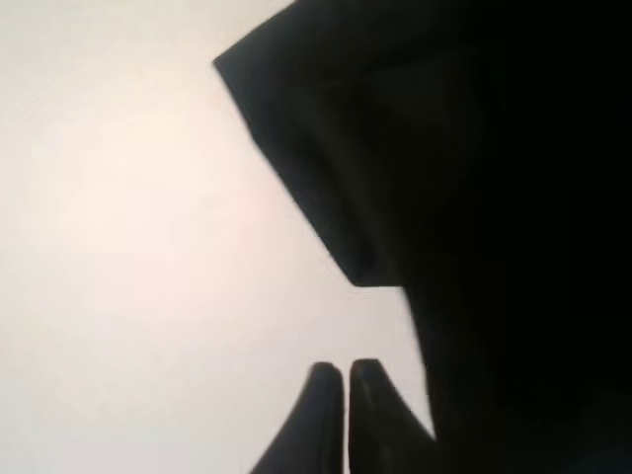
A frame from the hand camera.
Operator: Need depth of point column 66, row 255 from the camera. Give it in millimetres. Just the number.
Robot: 260
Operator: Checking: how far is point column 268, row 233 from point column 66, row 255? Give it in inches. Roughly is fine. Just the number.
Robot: 4
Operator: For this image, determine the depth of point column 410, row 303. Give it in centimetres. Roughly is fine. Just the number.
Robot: 21
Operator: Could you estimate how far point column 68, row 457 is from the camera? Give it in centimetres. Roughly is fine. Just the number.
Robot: 30
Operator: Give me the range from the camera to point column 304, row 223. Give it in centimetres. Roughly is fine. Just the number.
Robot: 22
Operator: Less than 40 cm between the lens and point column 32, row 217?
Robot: Yes
